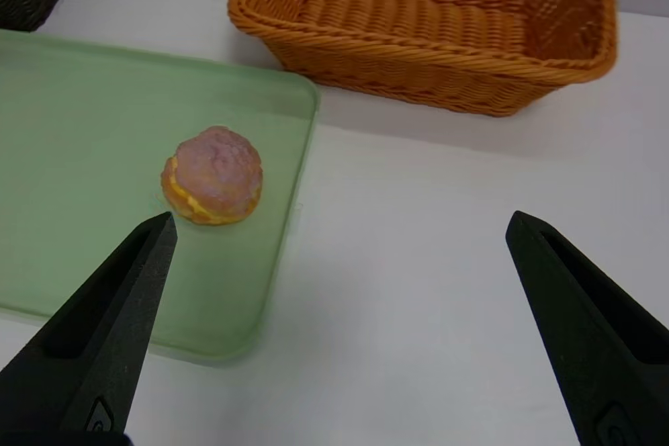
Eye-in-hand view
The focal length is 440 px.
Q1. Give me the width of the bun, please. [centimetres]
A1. 7.9cm.

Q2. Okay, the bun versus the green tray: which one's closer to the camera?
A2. The bun.

